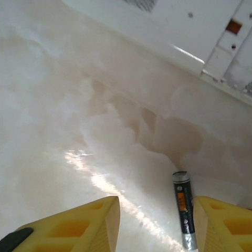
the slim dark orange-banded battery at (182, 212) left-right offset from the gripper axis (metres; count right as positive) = 0.015
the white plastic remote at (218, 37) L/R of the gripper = right
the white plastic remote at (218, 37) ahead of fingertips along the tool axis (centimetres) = 3.6
